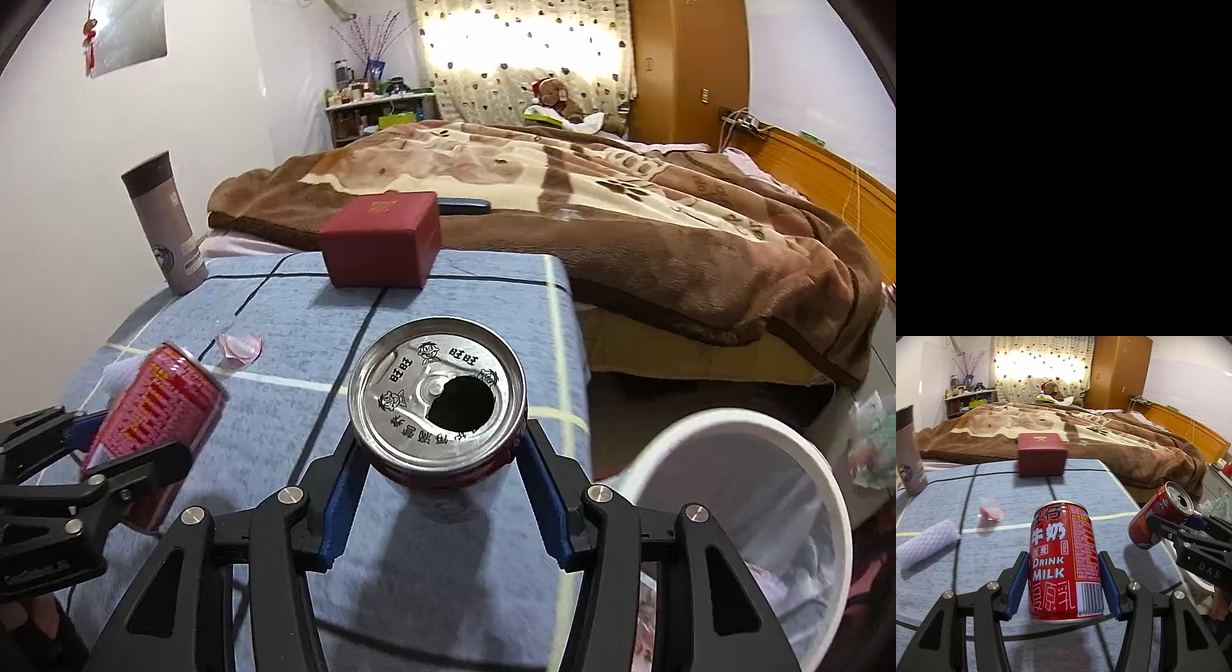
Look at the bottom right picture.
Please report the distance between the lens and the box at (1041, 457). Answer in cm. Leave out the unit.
30.2
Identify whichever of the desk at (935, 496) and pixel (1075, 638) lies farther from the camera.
desk at (935, 496)
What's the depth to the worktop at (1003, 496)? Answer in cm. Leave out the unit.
27.2
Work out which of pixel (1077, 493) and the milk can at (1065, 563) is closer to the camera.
milk can at (1065, 563)
